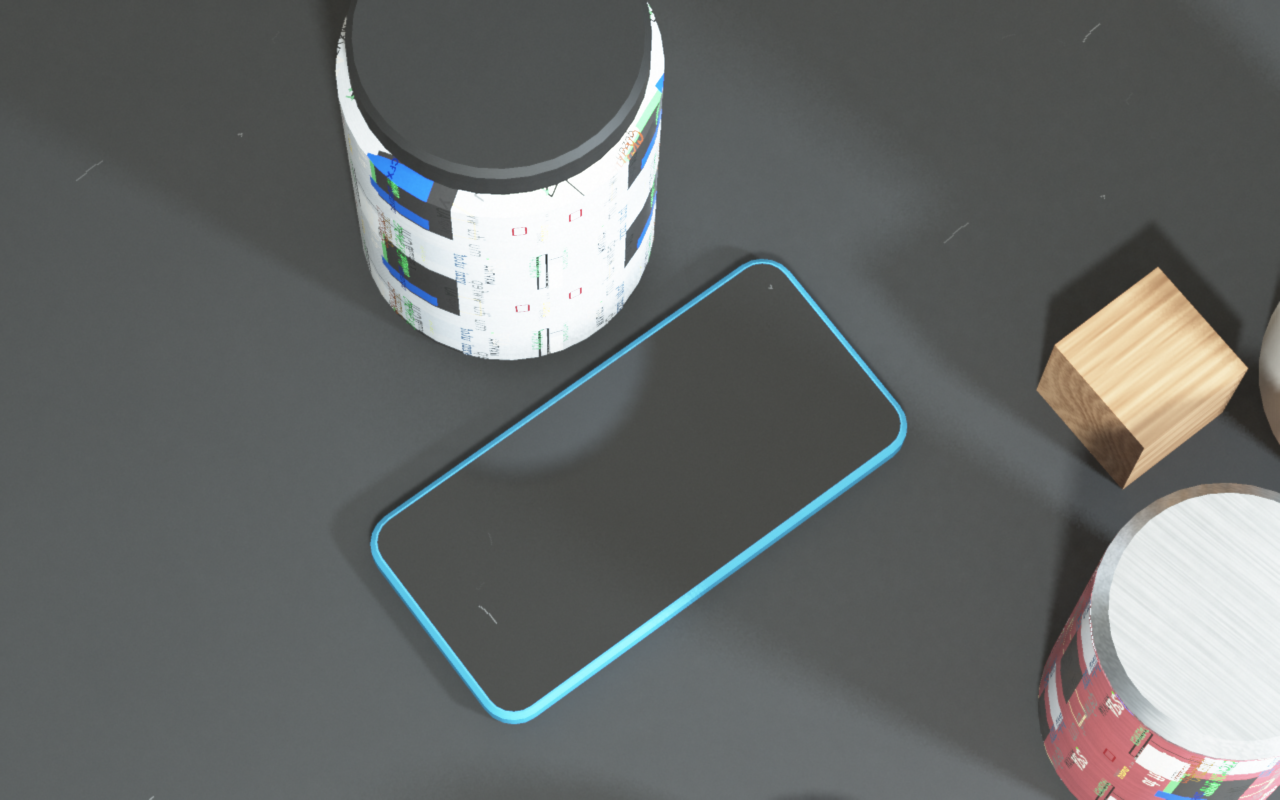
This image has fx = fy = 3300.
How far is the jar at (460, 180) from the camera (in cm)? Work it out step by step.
Actual size ≈ 8.4 cm
Edge pixels: (352, 180), (656, 180)
Size in pixels = 656 - 352 = 304 px
Distance from the camera = focal length × actual size / size in pixels = 3300 × 8.4 / 304 = 91.2 cm
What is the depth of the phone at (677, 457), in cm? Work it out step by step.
Actual size ≈ 15.2 cm
Edge pixels: (431, 637), (843, 337)
Size in pixels = √((843 - 431)² + (637 - 337)²) = 510 px
Distance from the camera = focal length × actual size / size in pixels = 3300 × 15.2 / 510 = 98.4 cm
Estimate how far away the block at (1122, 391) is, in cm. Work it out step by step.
Actual size ≈ 5.3 cm
Edge pixels: (1074, 433), (1204, 321)
Size in pixels = √((1204 - 1074)² + (433 - 321)²) = 172 px
Distance from the camera = focal length × actual size / size in pixels = 3300 × 5.3 / 172 = 101.7 cm
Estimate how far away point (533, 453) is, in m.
0.964
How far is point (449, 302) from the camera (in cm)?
93.8
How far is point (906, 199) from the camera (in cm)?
100.2
